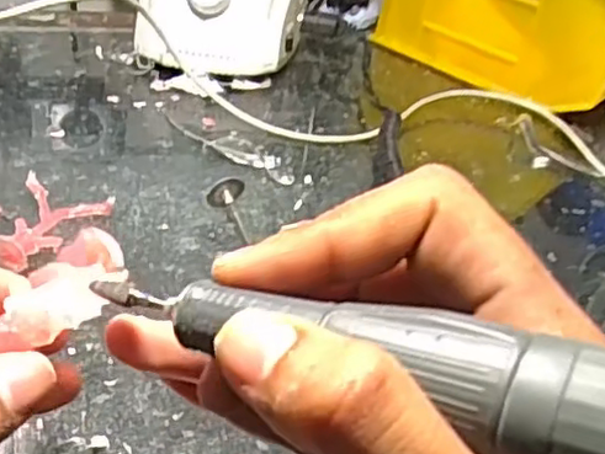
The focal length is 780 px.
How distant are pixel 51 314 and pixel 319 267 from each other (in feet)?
0.23

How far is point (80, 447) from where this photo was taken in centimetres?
26.6

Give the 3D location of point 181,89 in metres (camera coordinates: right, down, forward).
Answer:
(-0.079, -0.089, 0.509)

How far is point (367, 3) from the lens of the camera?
64.9 cm

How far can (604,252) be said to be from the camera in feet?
1.44

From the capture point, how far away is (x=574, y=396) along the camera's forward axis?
0.423 feet

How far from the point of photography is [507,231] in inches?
6.49

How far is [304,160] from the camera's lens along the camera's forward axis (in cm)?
46.5

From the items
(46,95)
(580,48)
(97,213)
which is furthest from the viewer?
(580,48)

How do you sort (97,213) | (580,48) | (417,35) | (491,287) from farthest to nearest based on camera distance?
(417,35), (580,48), (97,213), (491,287)

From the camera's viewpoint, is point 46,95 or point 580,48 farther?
point 580,48

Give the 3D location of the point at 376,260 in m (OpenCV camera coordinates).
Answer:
(0.015, 0.007, 0.165)

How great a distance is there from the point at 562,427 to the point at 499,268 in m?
0.04

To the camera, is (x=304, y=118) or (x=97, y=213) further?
(x=304, y=118)

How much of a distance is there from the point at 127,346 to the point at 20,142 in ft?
0.91

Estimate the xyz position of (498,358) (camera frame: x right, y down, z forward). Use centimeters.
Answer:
(3.3, 2.3, 13.7)

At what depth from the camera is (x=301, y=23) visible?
560 millimetres

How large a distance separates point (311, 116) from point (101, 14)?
0.19m

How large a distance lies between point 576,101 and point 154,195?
0.952 feet

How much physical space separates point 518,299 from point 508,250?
0.033ft

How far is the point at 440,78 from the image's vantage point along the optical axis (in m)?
0.60

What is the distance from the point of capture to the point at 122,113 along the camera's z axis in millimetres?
473
